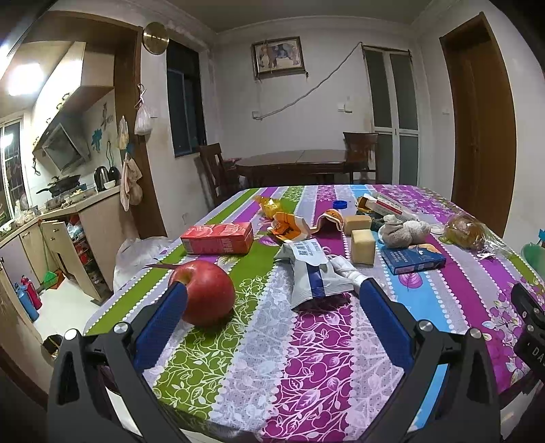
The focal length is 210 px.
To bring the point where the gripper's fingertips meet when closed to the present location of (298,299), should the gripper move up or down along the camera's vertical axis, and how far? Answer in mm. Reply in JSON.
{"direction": "down", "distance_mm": 42}

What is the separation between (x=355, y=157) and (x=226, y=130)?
5.367 ft

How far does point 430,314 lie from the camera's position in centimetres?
16.5

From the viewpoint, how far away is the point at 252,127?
2.319m

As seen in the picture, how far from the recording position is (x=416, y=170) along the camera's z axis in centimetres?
215.4

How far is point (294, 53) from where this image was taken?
1.821 meters

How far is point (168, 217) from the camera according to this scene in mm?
1546

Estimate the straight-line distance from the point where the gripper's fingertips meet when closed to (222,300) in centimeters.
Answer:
9.0

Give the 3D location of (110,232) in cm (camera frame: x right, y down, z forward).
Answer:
(-122.4, 5.2, 120.3)

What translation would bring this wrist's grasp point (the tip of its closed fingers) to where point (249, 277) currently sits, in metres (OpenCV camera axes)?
(-0.034, 0.035, 0.144)

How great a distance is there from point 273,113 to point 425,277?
2435mm

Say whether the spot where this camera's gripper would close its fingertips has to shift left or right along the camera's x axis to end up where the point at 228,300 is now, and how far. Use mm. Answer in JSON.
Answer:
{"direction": "left", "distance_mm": 47}

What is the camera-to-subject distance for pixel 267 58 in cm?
190.1

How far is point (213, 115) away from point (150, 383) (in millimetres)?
2705

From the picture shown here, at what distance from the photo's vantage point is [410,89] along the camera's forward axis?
175.6 centimetres

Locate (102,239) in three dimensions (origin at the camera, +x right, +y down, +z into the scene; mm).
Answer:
(-1245, 94, 1126)

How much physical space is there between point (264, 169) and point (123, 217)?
1171 mm

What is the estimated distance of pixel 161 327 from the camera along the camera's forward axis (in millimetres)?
75

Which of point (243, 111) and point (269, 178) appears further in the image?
point (243, 111)

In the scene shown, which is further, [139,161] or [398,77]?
[398,77]

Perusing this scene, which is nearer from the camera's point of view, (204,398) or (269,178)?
(204,398)

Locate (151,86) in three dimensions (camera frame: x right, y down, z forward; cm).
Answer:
(-97.8, -111.0, 117.1)

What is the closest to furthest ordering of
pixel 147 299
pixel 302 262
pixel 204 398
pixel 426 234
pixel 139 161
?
pixel 204 398, pixel 302 262, pixel 147 299, pixel 426 234, pixel 139 161

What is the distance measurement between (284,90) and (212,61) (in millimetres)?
1072

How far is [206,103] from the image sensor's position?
2.192 m

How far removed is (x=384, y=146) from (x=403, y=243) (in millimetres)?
2410

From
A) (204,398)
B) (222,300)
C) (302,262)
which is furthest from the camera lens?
(302,262)
